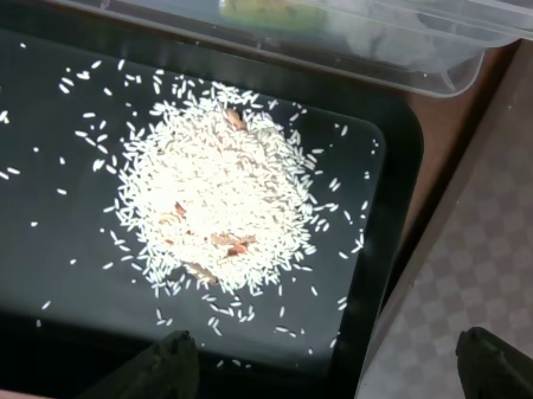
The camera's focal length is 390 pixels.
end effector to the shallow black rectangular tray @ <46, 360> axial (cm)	9
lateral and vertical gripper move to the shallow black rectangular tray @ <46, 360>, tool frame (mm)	left 160, then down 100
